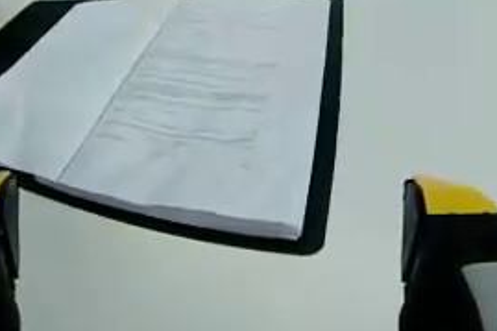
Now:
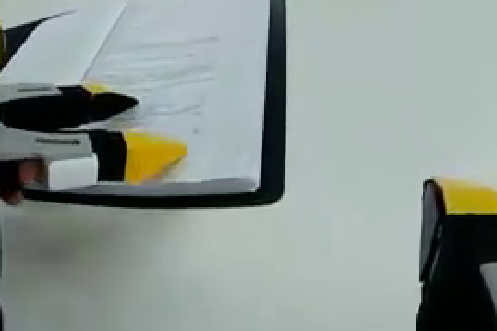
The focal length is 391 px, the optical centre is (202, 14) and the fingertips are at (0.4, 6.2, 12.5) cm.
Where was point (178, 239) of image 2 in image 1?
[212, 272]
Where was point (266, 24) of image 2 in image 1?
[322, 62]
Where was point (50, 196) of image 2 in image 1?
[76, 202]
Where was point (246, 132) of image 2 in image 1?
[294, 177]
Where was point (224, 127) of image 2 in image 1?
[273, 167]
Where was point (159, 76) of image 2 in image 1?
[207, 96]
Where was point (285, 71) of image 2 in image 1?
[337, 116]
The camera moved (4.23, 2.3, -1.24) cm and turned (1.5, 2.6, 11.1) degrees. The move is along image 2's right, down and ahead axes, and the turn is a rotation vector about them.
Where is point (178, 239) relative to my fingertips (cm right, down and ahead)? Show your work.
Match in image 1: (212, 272)
Lens distortion: too large to triangulate
Depth ~ 20.9 cm
Right of the camera ~ -1.4 cm
Down from the camera ~ 13.6 cm
From the fingertips = (right, down, depth) - fingertips = (-1.4, 13.6, 20.9) - (0.4, 6.2, 12.5) = (-1.8, 7.4, 8.4) cm
Between the fingers? no
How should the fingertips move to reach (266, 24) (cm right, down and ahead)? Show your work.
Match in image 1: (322, 62)
Lens distortion: too large to triangulate
Depth ~ 35.9 cm
Right of the camera = (x - centre x) * depth / focal length = (266 - 202) * 35.9 / 391 = 5.9 cm
Down from the camera = (y - centre y) * depth / focal length = (24 - 14) * 35.9 / 391 = 0.9 cm
From the fingertips = (right, down, depth) - fingertips = (5.9, 0.9, 35.9) - (0.4, 6.2, 12.5) = (5.5, -5.3, 23.4) cm
Between the fingers? no
